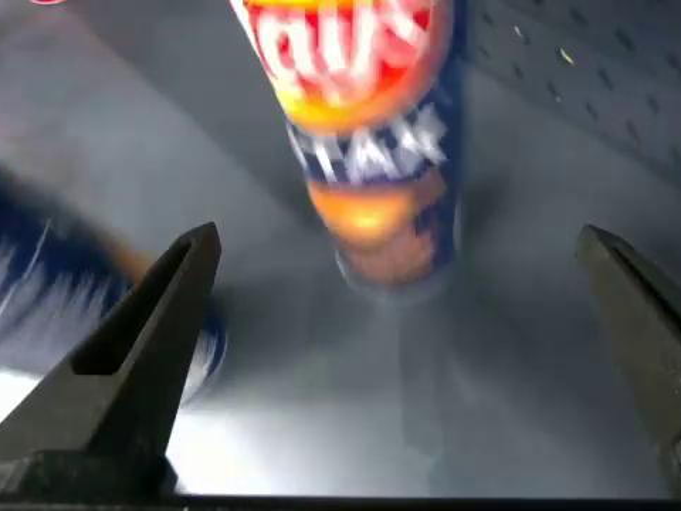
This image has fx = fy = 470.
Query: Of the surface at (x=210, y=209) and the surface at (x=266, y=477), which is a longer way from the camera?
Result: the surface at (x=210, y=209)
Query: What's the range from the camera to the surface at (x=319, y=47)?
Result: approximately 9.2 cm
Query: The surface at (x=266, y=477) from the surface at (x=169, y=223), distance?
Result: approximately 15.6 cm
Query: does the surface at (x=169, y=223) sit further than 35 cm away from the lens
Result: no
